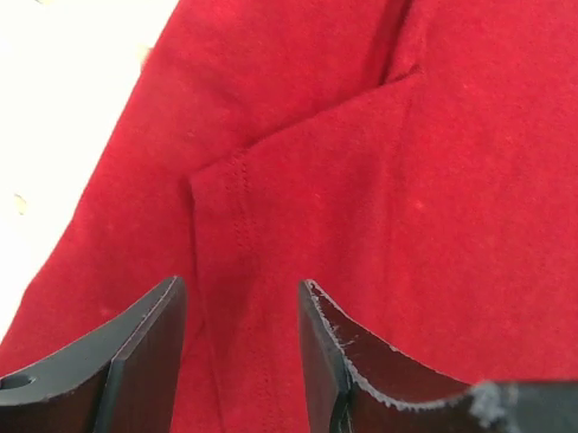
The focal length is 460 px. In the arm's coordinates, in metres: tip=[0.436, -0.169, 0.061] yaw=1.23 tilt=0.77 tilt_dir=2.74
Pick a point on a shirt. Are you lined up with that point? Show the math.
Shirt: pixel (448, 162)
Going straight down, the gripper lands at: (238, 264)
Error right in the image ≈ 0.090 m
Error up in the image ≈ 0.043 m
Image right, in the arm's axes = (cos(yaw), sin(yaw)) = (cos(1.23), sin(1.23)) = (0.334, 0.942)
Image up, in the arm's axes = (-sin(yaw), cos(yaw)) = (-0.942, 0.334)
Move = error right · image right + error up · image up = 0.090 · (0.334, 0.942) + 0.043 · (-0.942, 0.334) = (-0.010, 0.099) m
Target = tip + move = (0.436, -0.169) + (-0.010, 0.099) = (0.426, -0.070) m
Distance to move = √((-0.010)² + 0.099²) = 0.100 m
Lined up (within 0.02 m)? 0.100 ≥ 0.02, so no
